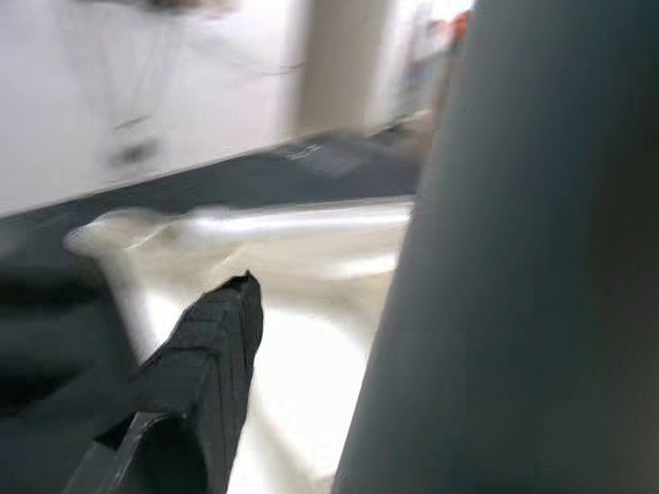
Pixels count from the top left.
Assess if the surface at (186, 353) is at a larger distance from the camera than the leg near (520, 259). yes
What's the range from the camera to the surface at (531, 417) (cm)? 4 centimeters
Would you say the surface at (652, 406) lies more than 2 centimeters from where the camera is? yes
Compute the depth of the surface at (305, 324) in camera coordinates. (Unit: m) 0.32 meters
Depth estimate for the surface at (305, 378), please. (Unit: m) 0.27 meters
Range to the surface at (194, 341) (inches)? 3 inches
